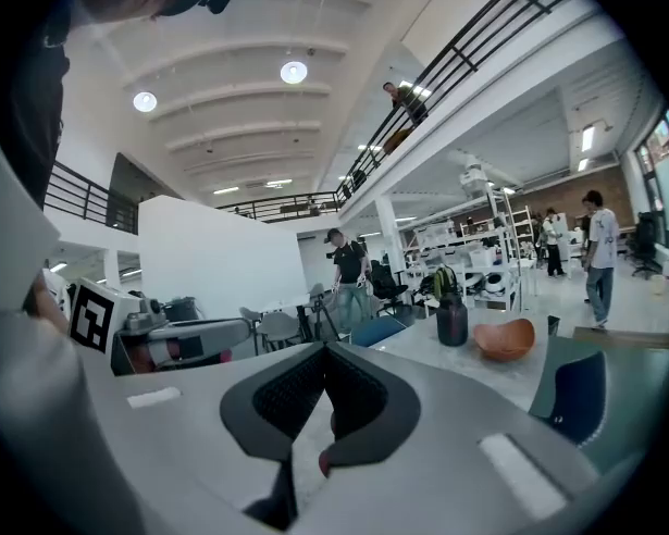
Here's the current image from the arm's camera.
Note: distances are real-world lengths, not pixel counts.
The distance of point (208, 153) from point (339, 117) is about 4.56 m.
Depth-wise, point (208, 153) exceeds point (339, 117) by 0.55 m.
The z-distance from the camera to point (277, 144) is 4.90 m.
The distance between the lens and point (308, 235) is 5.66 m.
The estimated depth of point (305, 184) from the camera is 7.71 m.
Checking point (373, 171) against point (183, 191), the farther from the camera turns out to be point (183, 191).
The real-world distance between point (373, 171) and point (305, 184) is approximately 5.37 m.
